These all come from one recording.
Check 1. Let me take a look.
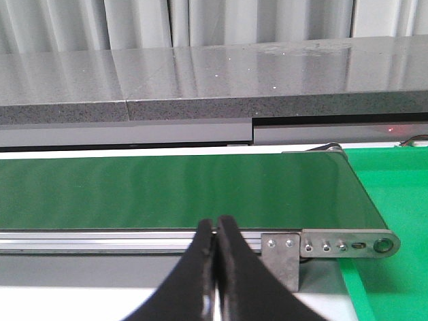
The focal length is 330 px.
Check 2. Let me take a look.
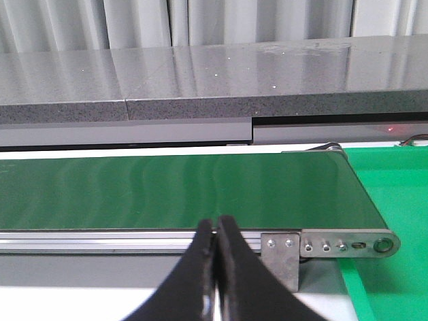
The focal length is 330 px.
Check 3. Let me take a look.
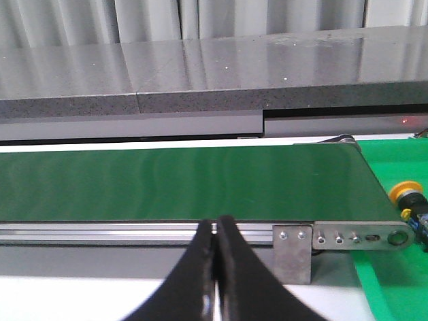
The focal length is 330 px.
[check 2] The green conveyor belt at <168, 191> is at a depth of 36.3 cm.
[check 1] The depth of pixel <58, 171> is 41.7 cm.
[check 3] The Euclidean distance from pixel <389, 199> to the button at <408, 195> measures 8.3 cm.
